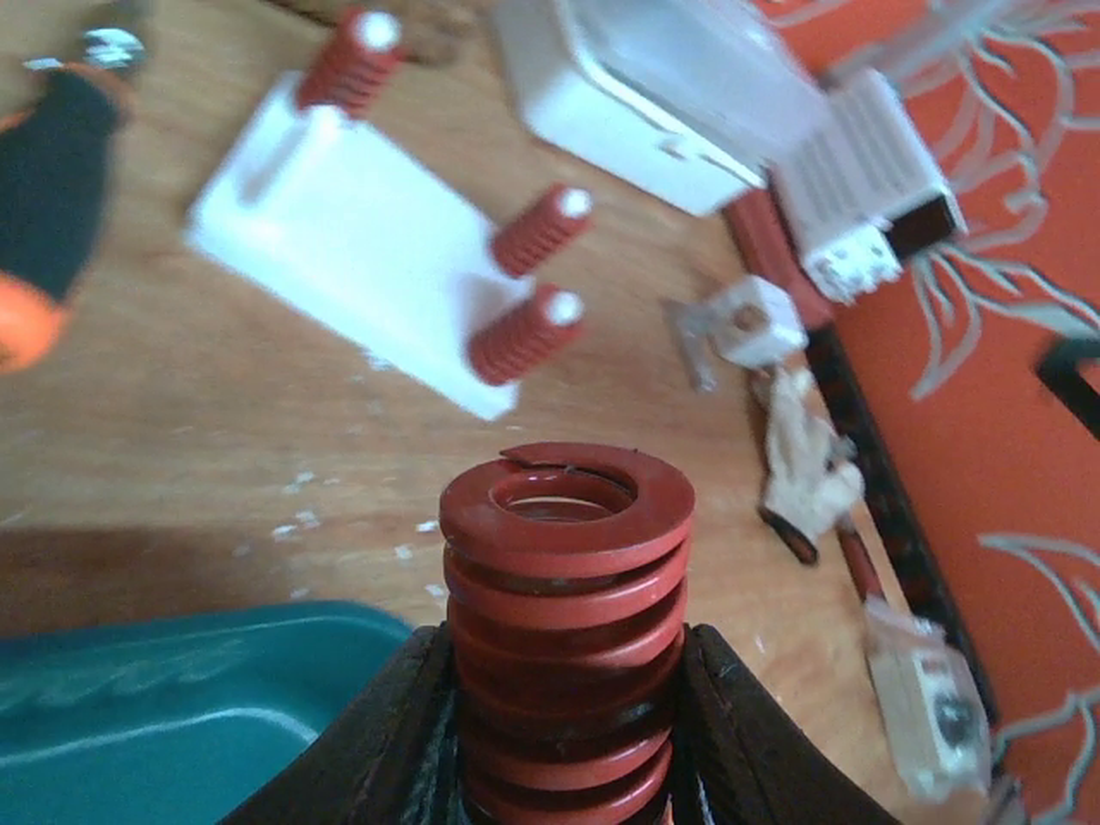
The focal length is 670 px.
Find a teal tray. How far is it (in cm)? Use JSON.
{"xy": [158, 722], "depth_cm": 18.8}
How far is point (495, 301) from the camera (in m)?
0.359
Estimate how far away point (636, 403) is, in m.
0.446
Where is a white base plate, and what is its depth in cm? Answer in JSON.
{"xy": [365, 241], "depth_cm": 30.8}
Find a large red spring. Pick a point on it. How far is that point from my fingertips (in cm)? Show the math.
Where the fingertips would meet: pixel (566, 656), depth ≈ 9.5 cm
Large red spring: pixel (568, 537), depth ≈ 6.8 cm
Ahead = object depth - fingertip depth = 6.8 - 9.5 = -2.7 cm
Right of the fingertips ≈ 0.0 cm
Down from the fingertips ≈ -2.2 cm
Distance = sqrt(ahead^2 + right^2 + down^2) = sqrt((-2.7)^2 + 0.0^2 + (-2.2)^2) = 3.5 cm
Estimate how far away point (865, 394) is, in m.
0.770
